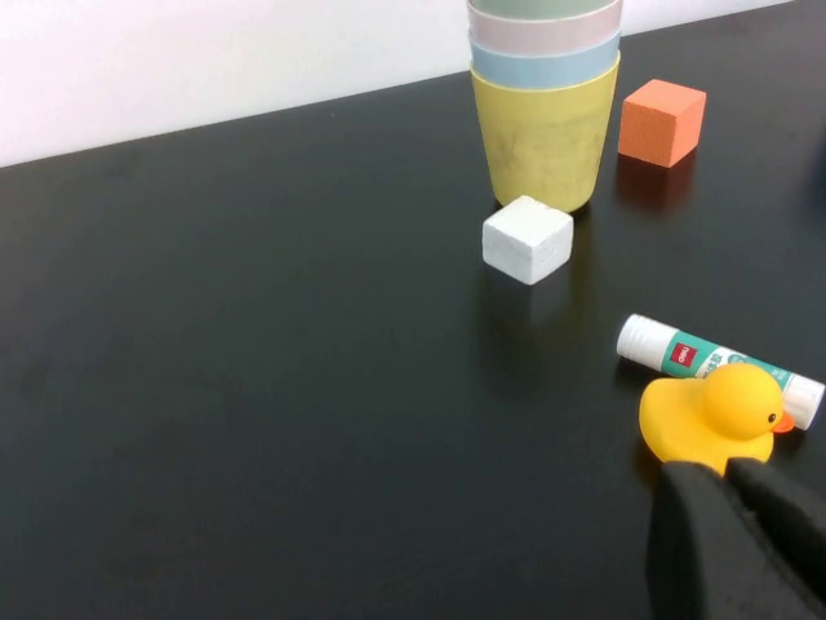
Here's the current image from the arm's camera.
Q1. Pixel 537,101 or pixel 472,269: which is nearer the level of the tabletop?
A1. pixel 472,269

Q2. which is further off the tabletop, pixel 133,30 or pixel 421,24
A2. pixel 133,30

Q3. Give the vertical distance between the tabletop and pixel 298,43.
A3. ~0.044 m

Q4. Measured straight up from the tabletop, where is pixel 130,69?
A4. ~0.047 m

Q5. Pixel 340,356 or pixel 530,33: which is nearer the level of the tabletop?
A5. pixel 340,356

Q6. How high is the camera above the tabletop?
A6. ~0.253 m

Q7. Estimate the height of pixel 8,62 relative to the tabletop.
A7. ~0.067 m

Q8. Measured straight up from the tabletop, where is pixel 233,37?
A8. ~0.056 m

